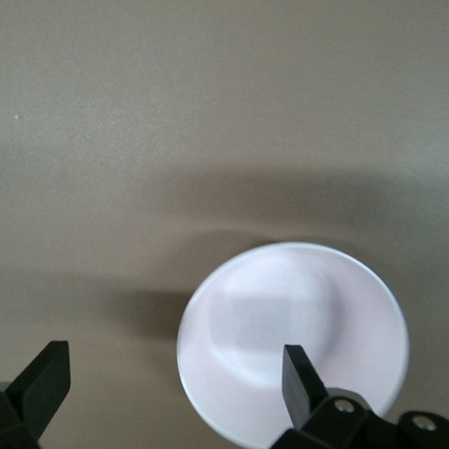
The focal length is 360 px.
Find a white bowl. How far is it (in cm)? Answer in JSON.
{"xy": [278, 295], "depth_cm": 22.7}
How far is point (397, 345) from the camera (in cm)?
19.2
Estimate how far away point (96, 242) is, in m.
0.228
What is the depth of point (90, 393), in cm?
24.7
